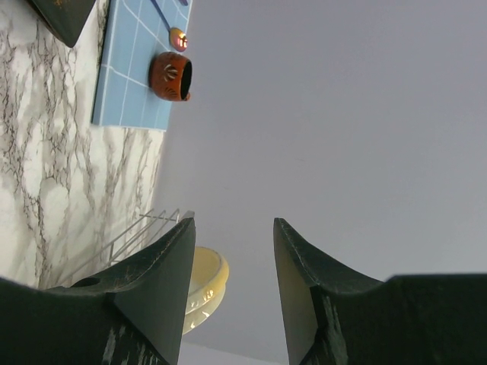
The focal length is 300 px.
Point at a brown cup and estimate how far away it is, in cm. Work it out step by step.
Position in the image: (171, 70)
Endpoints: (168, 99), (172, 52)
Size in pixels = √((172 − 168)² + (99 − 52)²) = 47 px
True size ≈ 7.9 cm
Depth = focal length × true size ÷ size in pixels = 300 × 7.9 ÷ 47 = 50.4 cm
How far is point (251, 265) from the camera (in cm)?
73.6
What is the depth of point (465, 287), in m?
0.033
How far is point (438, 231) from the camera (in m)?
0.688
